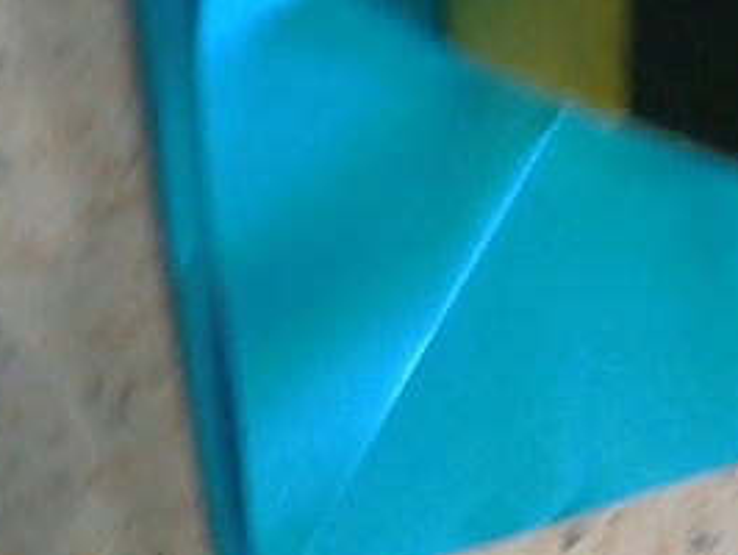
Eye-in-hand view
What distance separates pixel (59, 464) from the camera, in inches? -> 4.6
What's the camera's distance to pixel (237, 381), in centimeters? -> 12.5
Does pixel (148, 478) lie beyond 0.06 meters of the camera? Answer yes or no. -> Yes.
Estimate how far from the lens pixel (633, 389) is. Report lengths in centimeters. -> 15.2
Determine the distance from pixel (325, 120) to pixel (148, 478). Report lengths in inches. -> 1.8
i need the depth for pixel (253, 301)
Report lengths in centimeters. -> 12.7
